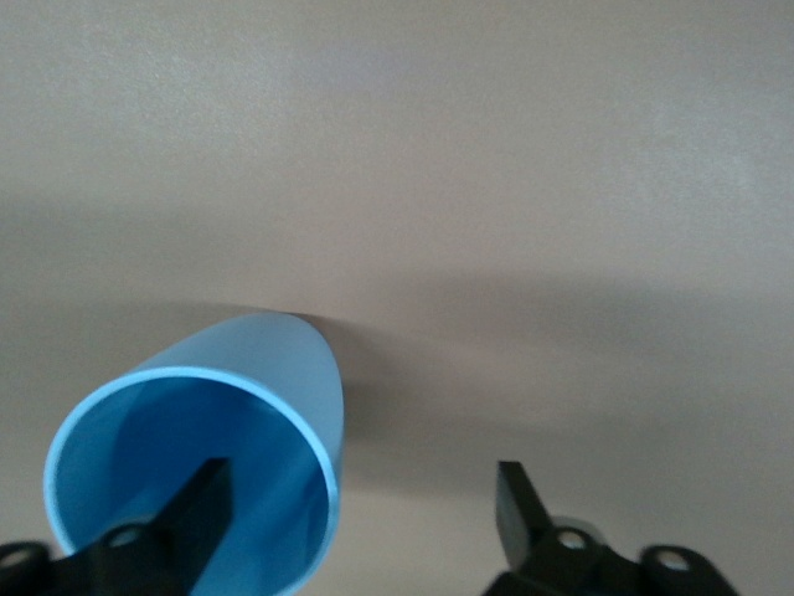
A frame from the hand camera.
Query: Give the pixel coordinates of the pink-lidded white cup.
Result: No pink-lidded white cup visible.
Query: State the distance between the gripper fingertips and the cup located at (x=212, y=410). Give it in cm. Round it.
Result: 9 centimeters.
